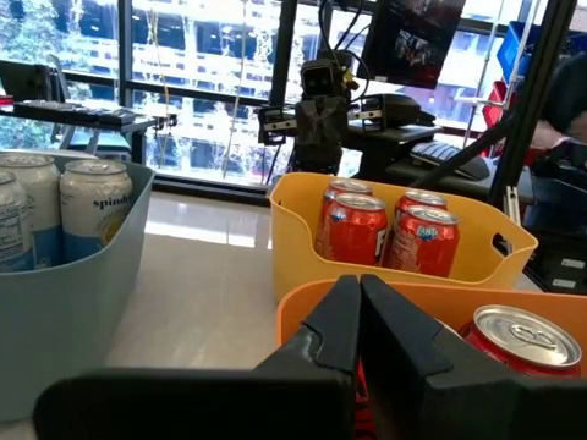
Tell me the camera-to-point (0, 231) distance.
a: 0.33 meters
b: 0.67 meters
a: 0.33 meters
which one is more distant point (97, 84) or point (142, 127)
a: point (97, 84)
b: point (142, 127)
a: point (97, 84)
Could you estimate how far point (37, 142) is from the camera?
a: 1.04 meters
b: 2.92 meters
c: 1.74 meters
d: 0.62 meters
b: 2.92 meters
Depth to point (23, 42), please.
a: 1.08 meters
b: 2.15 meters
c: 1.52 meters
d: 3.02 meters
d: 3.02 meters
